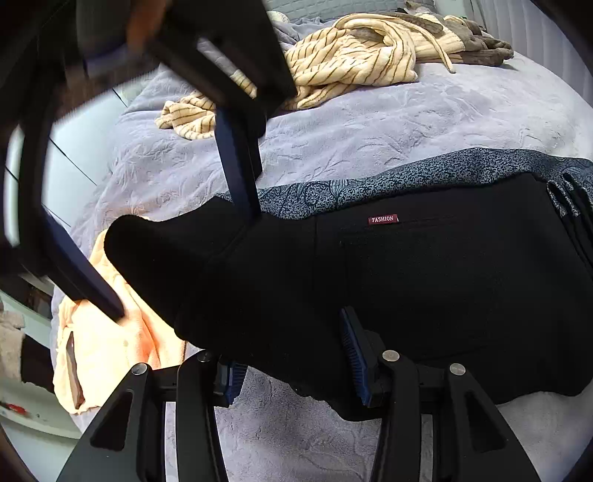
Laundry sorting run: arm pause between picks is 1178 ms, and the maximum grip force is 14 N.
Query: Is the lavender bedspread seen at (352, 126) further away from the camera than the spot seen at (371, 185)?
Result: yes
Query: farther from camera: point (262, 445) or point (249, 340)?
Result: point (262, 445)
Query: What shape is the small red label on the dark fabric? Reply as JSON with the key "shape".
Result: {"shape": "rectangle"}
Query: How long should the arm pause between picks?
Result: 1178 ms
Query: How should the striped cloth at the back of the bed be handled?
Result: Pinch a fold and lift gently
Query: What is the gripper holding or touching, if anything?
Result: Black fabric
